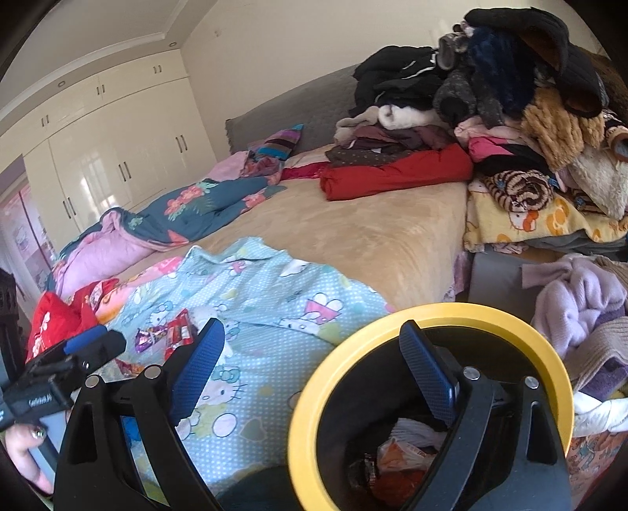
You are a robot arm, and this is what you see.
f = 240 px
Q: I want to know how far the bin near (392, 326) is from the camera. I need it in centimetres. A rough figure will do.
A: Maybe 25 centimetres.
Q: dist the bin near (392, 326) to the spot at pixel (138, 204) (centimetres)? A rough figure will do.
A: My estimate is 297 centimetres.
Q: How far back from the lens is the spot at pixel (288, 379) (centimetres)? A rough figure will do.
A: 26 centimetres or so.
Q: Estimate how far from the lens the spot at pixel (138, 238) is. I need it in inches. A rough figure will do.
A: I'd estimate 38 inches.
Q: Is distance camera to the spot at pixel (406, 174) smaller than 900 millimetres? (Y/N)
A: Y.
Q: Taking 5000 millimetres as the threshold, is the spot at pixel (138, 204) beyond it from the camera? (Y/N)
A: N.
